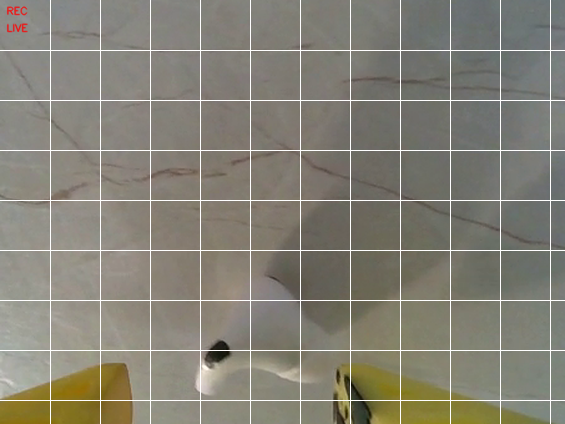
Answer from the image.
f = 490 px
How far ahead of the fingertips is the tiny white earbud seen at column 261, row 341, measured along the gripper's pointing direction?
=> 0.4in from the fingertips.
